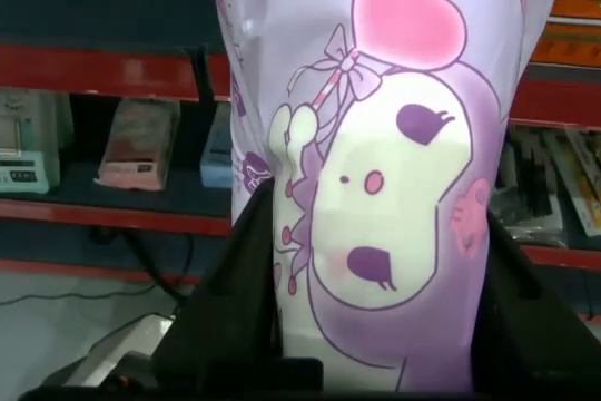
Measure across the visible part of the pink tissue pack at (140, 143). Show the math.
Actual size ≈ 12.3 cm
Opposite edges: (109, 137), (170, 150)
Size in the image = √((170 - 109)² + (150 - 137)²) = 62 px
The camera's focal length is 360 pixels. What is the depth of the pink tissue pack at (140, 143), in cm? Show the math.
Distance = focal length × actual size / size in the image = 360 × 12.3 / 62 = 71.4 cm
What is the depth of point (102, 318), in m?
1.136
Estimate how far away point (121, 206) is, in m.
0.714
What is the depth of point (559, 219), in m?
0.674
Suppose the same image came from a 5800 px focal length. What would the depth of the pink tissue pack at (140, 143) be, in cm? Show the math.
Distance = focal length × actual size / size in the image = 5800 × 12.3 / 62 = 1150.6 cm
